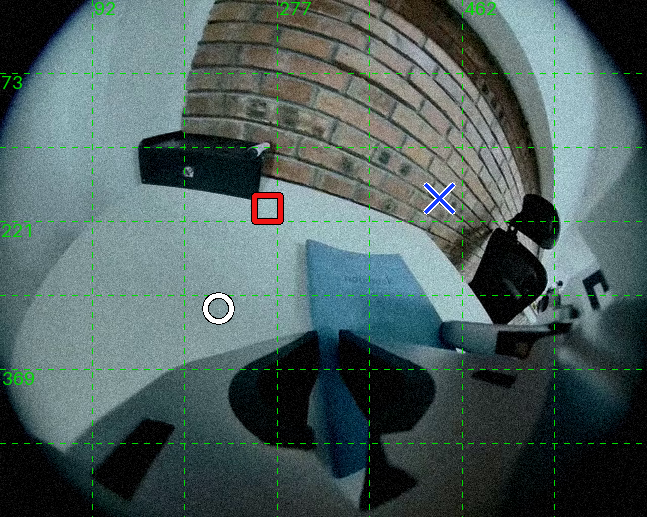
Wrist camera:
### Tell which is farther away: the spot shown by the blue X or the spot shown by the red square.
That would be the spot shown by the blue X.

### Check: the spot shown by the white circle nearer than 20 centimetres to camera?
Yes

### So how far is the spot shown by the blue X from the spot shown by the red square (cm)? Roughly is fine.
It comes to 55 centimetres.

